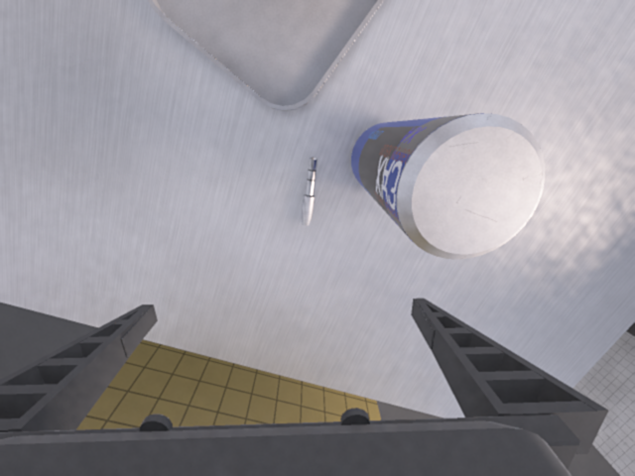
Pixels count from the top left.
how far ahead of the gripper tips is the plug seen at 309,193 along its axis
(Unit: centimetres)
13.5 cm
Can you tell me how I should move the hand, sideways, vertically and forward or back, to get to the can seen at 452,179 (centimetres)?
right 5.8 cm, up 4.5 cm, forward 0.9 cm
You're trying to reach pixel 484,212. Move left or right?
right
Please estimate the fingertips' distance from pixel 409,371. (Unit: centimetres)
25.9 cm
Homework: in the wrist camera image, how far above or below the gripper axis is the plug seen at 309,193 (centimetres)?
up 1.5 cm
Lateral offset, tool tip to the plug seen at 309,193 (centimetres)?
right 0.9 cm
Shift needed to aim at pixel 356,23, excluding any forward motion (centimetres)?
right 4.2 cm, up 12.9 cm
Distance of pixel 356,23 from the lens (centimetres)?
18.8 cm
